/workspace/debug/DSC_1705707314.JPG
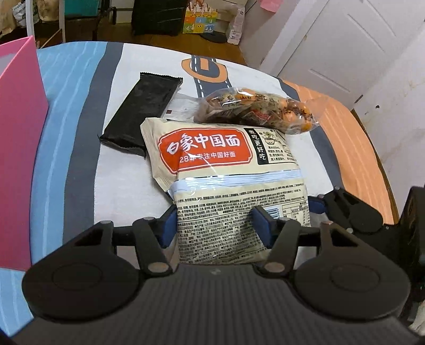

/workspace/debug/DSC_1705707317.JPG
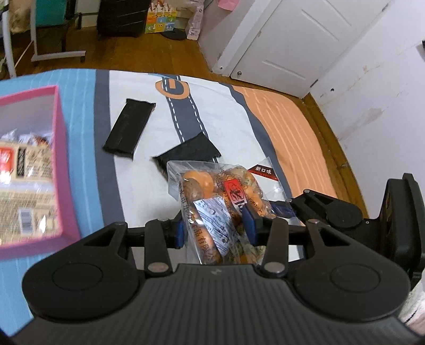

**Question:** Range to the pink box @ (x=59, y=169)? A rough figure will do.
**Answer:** Approximately 18 cm.

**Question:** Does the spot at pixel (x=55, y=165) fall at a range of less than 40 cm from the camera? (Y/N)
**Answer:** Y.

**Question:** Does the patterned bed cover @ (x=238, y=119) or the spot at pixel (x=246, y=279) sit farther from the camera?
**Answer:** The patterned bed cover @ (x=238, y=119).

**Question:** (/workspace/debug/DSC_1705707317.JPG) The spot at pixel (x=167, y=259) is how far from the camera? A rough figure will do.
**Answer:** Approximately 6 cm.

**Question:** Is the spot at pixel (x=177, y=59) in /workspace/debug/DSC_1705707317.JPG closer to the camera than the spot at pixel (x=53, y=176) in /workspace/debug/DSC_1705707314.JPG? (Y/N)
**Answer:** N.

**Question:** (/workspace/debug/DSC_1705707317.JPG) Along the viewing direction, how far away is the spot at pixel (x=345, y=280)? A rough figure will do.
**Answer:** Approximately 5 cm.

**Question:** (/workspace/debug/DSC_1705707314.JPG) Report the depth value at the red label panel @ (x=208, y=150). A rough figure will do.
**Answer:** Approximately 16 cm.

